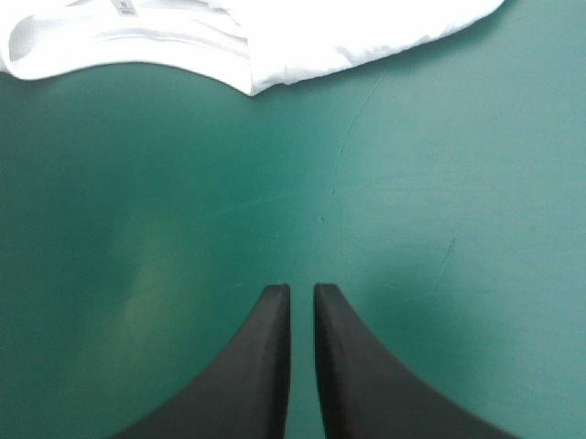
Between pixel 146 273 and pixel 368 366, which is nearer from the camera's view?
pixel 368 366

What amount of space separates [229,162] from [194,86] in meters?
0.05

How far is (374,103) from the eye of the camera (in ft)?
0.81

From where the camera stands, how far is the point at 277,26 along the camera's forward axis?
0.25 m

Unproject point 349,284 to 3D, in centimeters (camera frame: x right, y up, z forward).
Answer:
(3.0, -4.5, 23.3)

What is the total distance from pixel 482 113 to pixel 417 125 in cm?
3.1

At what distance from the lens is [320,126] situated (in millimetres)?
252

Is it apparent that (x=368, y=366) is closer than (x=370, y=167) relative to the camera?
Yes

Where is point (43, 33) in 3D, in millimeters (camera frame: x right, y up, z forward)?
(-164, 109, 302)

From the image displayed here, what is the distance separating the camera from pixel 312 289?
23.7 centimetres

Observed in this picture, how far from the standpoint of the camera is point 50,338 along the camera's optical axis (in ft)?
0.89

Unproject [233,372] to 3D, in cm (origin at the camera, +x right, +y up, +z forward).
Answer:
(-1.0, -3.0, 7.8)

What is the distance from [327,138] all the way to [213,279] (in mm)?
100

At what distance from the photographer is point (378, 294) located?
229 mm

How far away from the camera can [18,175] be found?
0.973 ft

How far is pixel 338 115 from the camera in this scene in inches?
9.84

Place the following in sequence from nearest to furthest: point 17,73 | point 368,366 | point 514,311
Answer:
point 368,366 < point 514,311 < point 17,73

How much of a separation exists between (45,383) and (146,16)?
0.23m

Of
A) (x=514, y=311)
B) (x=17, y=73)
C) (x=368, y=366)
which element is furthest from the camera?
(x=17, y=73)

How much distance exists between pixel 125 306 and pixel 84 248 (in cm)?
4.6

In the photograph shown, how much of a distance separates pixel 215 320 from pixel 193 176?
84mm

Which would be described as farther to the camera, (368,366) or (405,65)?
(405,65)

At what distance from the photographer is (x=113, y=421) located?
0.25 metres
